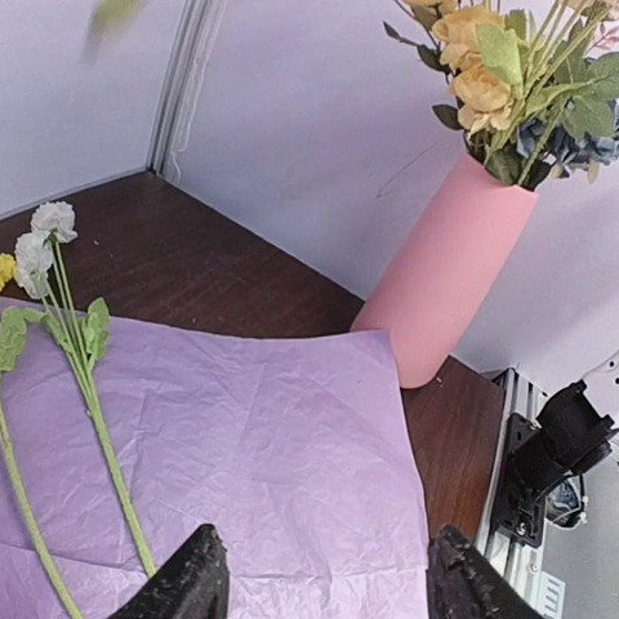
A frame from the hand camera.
The vase near x=428, y=297: nearer than 60 centimeters to the end effector's fingertips?
Yes.

Robot self-check: advance 51 centimeters in gripper direction; still short of the paper near x=270, y=441?
No.

Is the paper near x=270, y=441 leftwards compared to the claw?
Yes.

